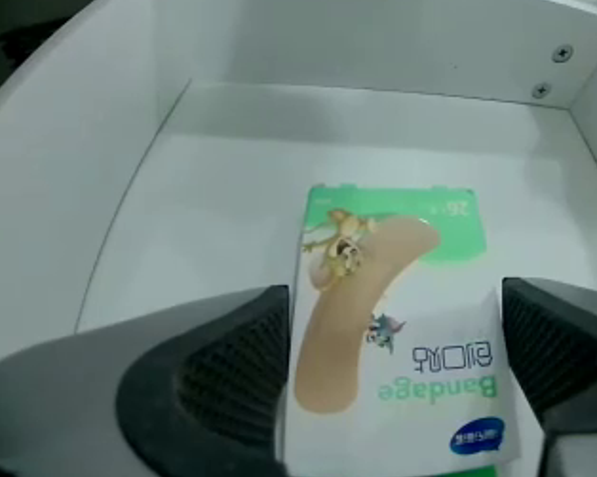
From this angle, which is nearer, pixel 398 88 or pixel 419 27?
pixel 419 27

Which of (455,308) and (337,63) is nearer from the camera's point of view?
(455,308)

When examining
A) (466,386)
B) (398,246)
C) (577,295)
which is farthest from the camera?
(398,246)

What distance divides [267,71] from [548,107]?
20.3cm

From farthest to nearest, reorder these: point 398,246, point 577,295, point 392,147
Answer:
point 392,147 > point 398,246 > point 577,295

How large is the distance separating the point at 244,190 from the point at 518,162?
0.153 metres

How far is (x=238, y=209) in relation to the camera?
0.143 metres

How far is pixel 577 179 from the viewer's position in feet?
0.383

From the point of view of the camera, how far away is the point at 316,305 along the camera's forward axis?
10.3 centimetres

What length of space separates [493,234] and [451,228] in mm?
33

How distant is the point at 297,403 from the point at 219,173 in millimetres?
112

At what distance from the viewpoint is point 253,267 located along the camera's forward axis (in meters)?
0.132

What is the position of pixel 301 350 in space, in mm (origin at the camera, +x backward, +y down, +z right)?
(-92, 34, 0)

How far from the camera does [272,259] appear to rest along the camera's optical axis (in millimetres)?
132

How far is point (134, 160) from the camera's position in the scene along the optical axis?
0.497 feet

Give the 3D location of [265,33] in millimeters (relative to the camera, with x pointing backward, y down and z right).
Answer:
(-142, -115, -26)

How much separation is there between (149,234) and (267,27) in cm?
12.6

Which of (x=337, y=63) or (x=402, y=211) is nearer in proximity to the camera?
(x=402, y=211)

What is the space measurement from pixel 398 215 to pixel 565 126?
0.508 ft

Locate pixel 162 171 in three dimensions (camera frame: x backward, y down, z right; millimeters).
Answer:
(-157, -32, -75)

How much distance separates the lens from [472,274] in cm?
10.6

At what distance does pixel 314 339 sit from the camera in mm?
93

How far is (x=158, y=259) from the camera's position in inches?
5.44
